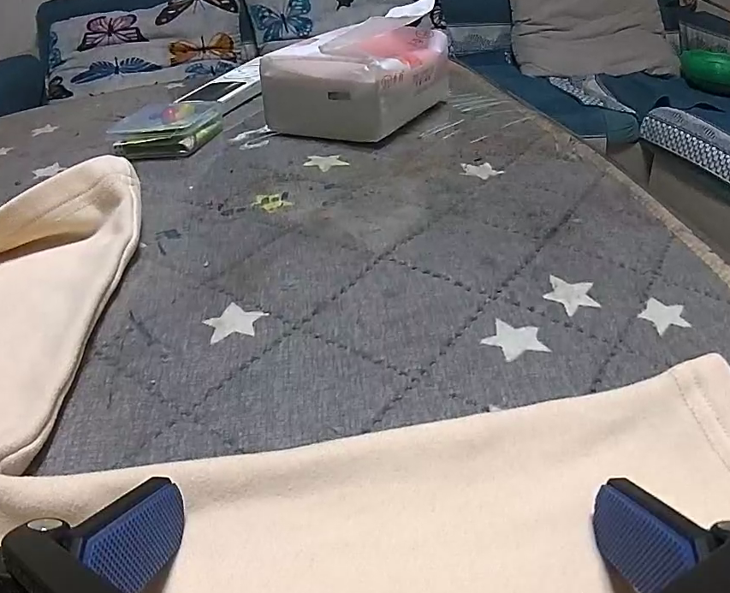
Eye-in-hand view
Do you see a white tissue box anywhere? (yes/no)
yes
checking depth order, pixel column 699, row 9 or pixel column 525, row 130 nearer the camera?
pixel column 525, row 130
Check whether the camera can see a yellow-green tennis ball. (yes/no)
no
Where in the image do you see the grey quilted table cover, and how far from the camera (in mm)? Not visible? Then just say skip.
column 388, row 274, 252 millimeters
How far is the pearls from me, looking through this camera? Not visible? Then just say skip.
skip
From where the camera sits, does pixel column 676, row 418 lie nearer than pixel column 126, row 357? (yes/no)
yes
